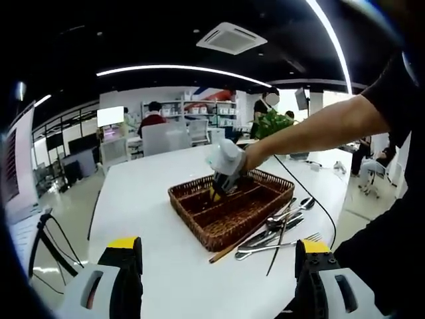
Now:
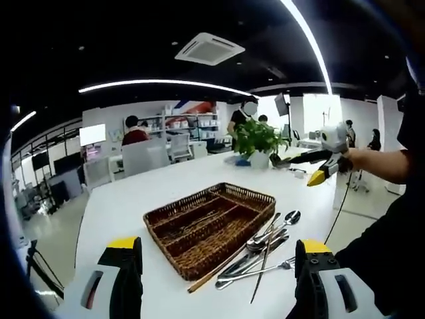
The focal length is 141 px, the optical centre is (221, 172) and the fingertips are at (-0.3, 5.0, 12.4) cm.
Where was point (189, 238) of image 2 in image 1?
[214, 211]
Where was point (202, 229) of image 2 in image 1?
[225, 205]
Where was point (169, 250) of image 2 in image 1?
[195, 220]
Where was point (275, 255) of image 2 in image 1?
[291, 234]
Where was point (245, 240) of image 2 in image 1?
[264, 218]
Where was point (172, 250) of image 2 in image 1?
[199, 221]
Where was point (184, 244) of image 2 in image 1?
[209, 217]
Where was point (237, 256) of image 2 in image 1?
[257, 230]
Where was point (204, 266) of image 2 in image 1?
[227, 237]
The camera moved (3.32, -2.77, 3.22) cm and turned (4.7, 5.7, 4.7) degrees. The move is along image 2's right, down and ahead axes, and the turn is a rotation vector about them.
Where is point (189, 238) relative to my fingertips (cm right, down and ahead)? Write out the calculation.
In image 1: (214, 211)
Lens distortion: too large to triangulate
Depth: about 30.1 cm
Right of the camera: about -7.4 cm
Down from the camera: about 15.6 cm
From the fingertips = (right, down, depth) - fingertips = (-7.4, 15.6, 30.1) - (-0.3, 5.0, 12.4) = (-7.1, 10.6, 17.7) cm
Between the fingers? no
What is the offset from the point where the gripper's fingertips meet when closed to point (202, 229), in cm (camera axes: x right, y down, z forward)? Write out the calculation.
In image 1: (225, 205)
Lens distortion: too large to triangulate
Depth: about 32.6 cm
Right of the camera: about -4.7 cm
Down from the camera: about 14.2 cm
From the fingertips = (right, down, depth) - fingertips = (-4.7, 14.2, 32.6) - (-0.3, 5.0, 12.4) = (-4.4, 9.2, 20.2) cm
Between the fingers? no
